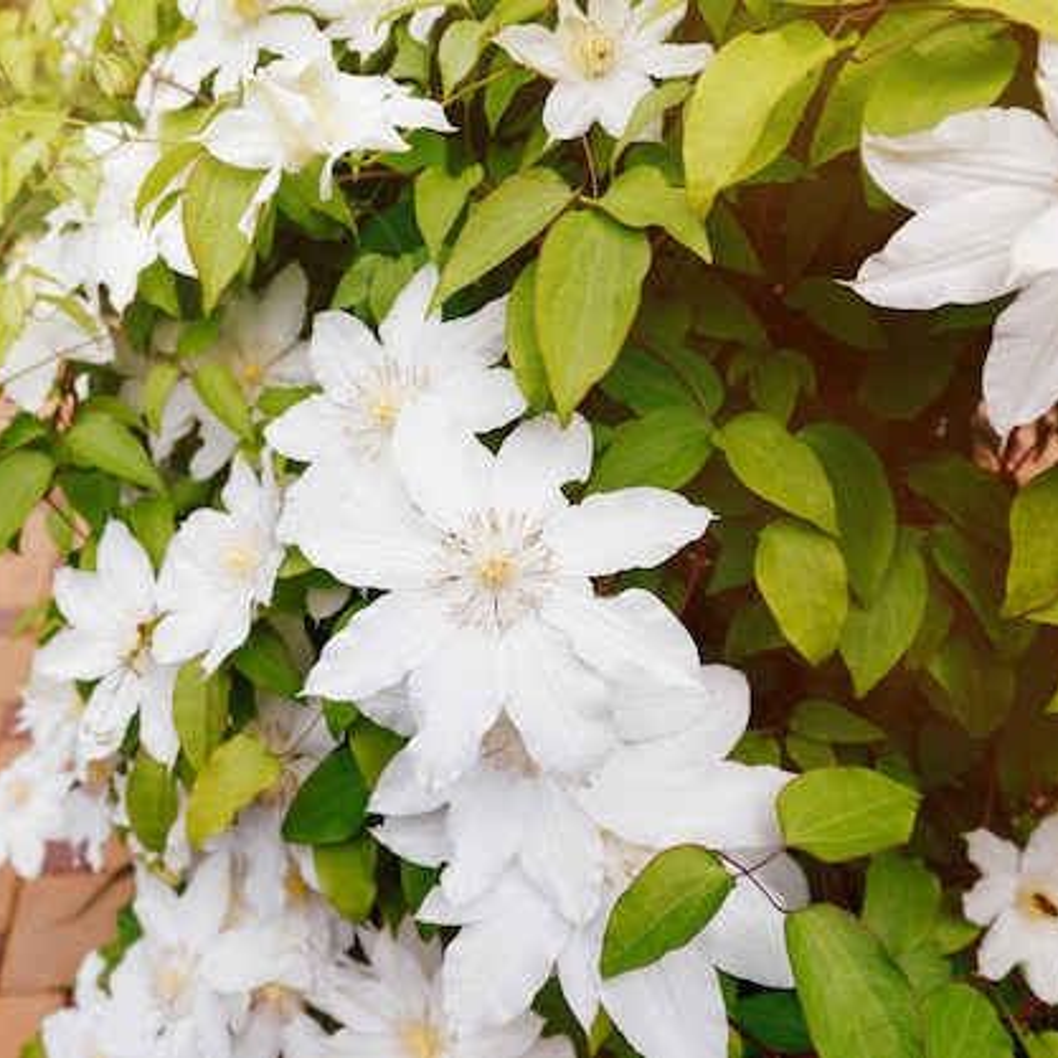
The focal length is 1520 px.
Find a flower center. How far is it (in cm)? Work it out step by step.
Location: (493, 569)
Opposite edges: (452, 620), (536, 521)
Size in the image = √((536 - 452)² + (620 - 521)²) = 130 px
Physical size ≈ 4.3 cm
Distance from the camera = focal length · physical size / size in the image = 1520 · 4.3 / 130 = 50.3 cm
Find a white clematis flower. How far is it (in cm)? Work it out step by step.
Location: (498, 594)
Opposite edges: (285, 523), (696, 655)
Size in the image = √((696 - 285)² + (655 - 523)²) = 432 px
Physical size ≈ 14.2 cm
Distance from the camera = focal length · physical size / size in the image = 1520 · 14.2 / 432 = 50.0 cm
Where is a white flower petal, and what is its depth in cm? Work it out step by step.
Location: (952, 252)
Opposite edges: (863, 298), (1056, 196)
Size in the image = √((1056 - 863)² + (298 - 196)²) = 218 px
Physical size ≈ 6.2 cm
Distance from the camera = focal length · physical size / size in the image = 1520 · 6.2 / 218 = 43.2 cm
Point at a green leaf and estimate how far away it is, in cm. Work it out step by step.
Location: (587, 300)
Opposite edges: (561, 419), (602, 214)
Size in the image = √((602 - 561)² + (419 - 214)²) = 209 px
Physical size ≈ 6.6 cm
Distance from the camera = focal length · physical size / size in the image = 1520 · 6.6 / 209 = 48.0 cm
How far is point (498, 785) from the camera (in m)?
0.528
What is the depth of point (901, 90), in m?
0.442
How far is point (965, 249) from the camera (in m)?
0.434
